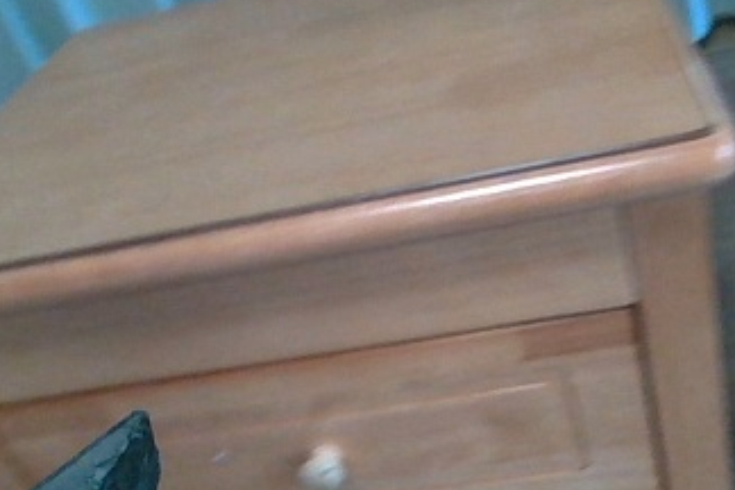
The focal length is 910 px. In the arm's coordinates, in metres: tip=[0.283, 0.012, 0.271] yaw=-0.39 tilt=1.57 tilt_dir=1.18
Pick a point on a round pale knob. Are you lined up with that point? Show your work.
Round pale knob: at (325, 470)
Spot straight below the gripper: below the image
Offset right in the image ≈ -0.147 m
Offset up in the image ≈ 0.298 m
Image right, in the arm's axes = (cos(yaw), sin(yaw)) = (cos(-0.39), sin(-0.39)) = (0.925, -0.380)
Image up, in the arm's axes = (-sin(yaw), cos(yaw)) = (0.380, 0.925)
Move = offset right × image right + offset up × image up = -0.147 × (0.925, -0.380) + 0.298 × (0.380, 0.925) = (-0.023, 0.332) m
Target = tip + move = (0.283, 0.012) + (-0.023, 0.332) = (0.260, 0.344) m
Distance to move = √((-0.023)² + 0.332²) = 0.333 m
Lined up (within 0.02 m)? 0.333 ≥ 0.02, so no
